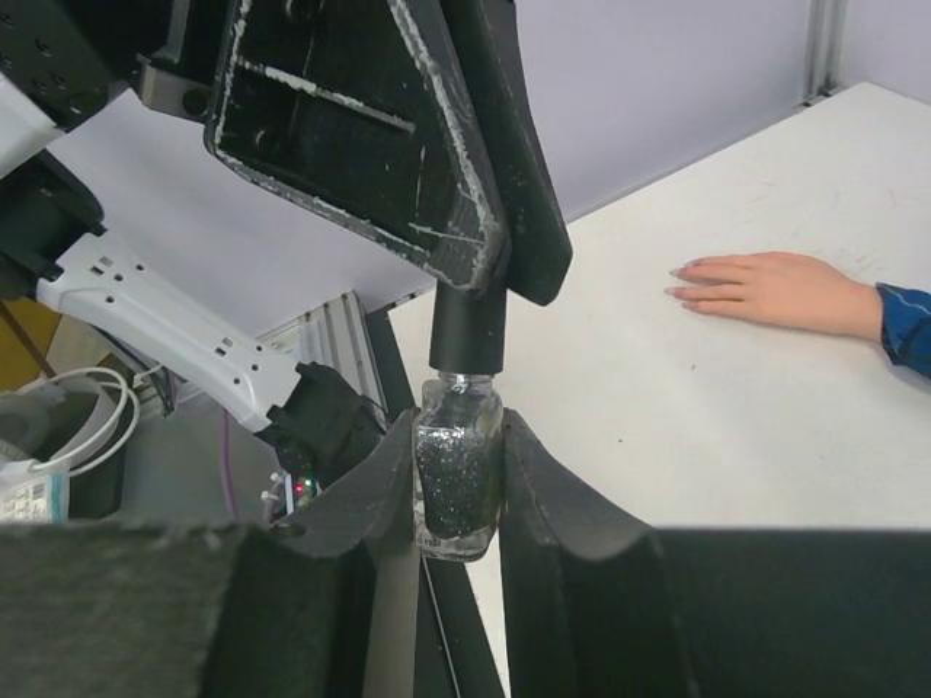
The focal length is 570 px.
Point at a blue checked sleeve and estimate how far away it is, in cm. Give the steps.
Pixel: (906, 309)
Endpoints: (904, 288), (904, 365)
Span in the image = 365 - 288 = 77 px
Actual span ~ 6.3 cm
Depth = focal length * actual span / span in the image = 570 * 6.3 / 77 = 46.6 cm
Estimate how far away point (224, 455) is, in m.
0.686
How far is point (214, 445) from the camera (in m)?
0.706
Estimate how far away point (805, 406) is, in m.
0.482
